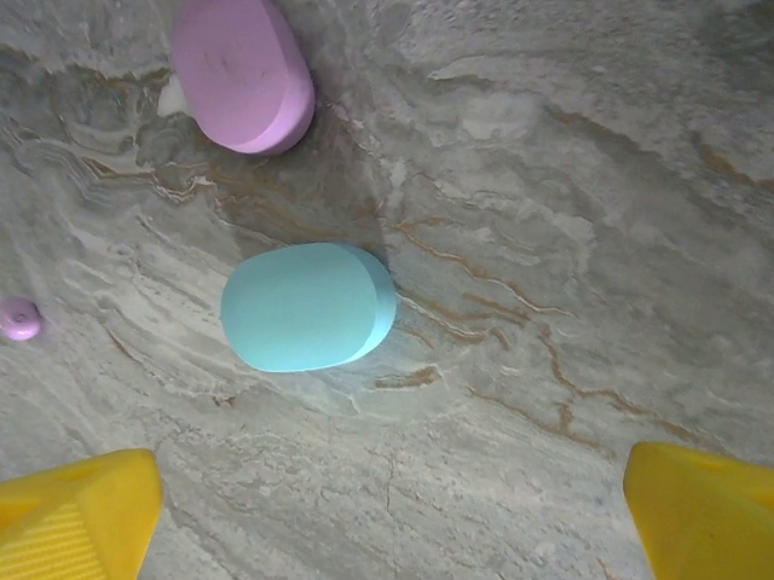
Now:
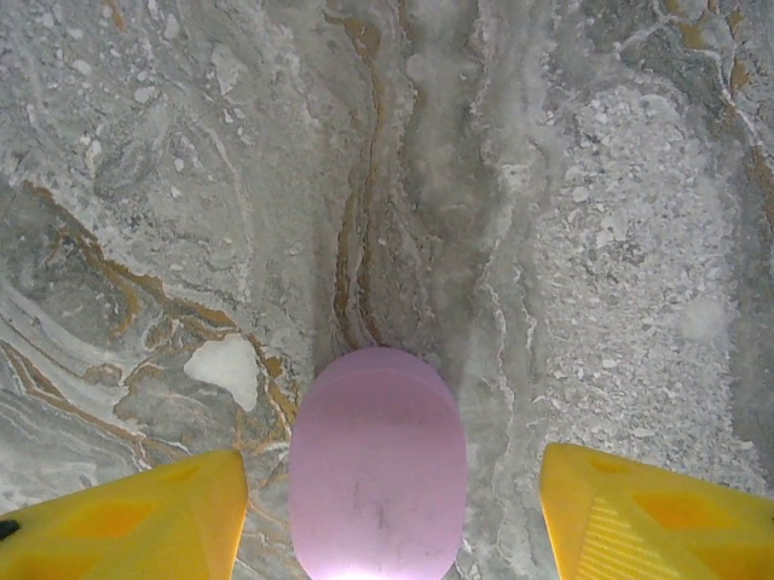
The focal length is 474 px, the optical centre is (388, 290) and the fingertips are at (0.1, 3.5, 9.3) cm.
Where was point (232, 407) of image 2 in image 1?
[187, 120]
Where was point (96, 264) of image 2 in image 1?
[104, 84]
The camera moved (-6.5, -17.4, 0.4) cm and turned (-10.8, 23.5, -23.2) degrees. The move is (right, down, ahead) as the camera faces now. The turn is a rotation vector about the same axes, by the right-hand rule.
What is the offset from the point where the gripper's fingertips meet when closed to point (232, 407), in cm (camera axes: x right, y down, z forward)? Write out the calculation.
In image 1: (187, 120)
Lens distortion: small
Without the rotation = (187, 120) rotated by (10.8, -23.5, 23.2) degrees = (6, -211)
Parallax in y = -211 − 407 = -618 px
Pixels from centre = -211 − 290 = -501 px
Depth = (focal length × move down − pixels from centre × move ahead) / parallax = (474 × (-17.4) − (-501) × 0.4) / (-618) = (-8247.6 − (-200.4)) / (-618) = -8047.2 / (-618) = 13.0 cm
Right of the camera = (x − centre x) × depth / focal length = (232 − 388) × 13.0 / 474 = -4.3 cm
Down from the camera = (y − centre y) × depth / focal length = (407 − 290) × 13.0 / 474 = 3.2 cm
From the fingertips = (right, down, depth) − fingertips = (-4.3, 3.2, 13.0) − (0.1, 3.5, 9.3) = (-4.4, -0.3, 3.7) cm
Between the fingers? no
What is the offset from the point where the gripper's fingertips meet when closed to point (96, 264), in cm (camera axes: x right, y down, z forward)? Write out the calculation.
In image 1: (104, 84)
Lens distortion: small
Without the rotation = (104, 84) rotated by (10.8, -23.5, 23.2) degrees = (-136, -379)
Parallax in y = -379 − 264 = -643 px
Pixels from centre = -379 − 290 = -669 px
Depth = (focal length × move down − pixels from centre × move ahead) / parallax = (474 × (-17.4) − (-669) × 0.4) / (-643) = (-8247.6 − (-267.6)) / (-643) = -7980 / (-643) = 12.4 cm
Right of the camera = (x − centre x) × depth / focal length = (96 − 388) × 12.4 / 474 = -7.6 cm
Down from the camera = (y − centre y) × depth / focal length = (264 − 290) × 12.4 / 474 = -0.7 cm
From the fingertips = (right, down, depth) − fingertips = (-7.6, -0.7, 12.4) − (0.1, 3.5, 9.3) = (-7.7, -4.2, 3.1) cm
Between the fingers? no
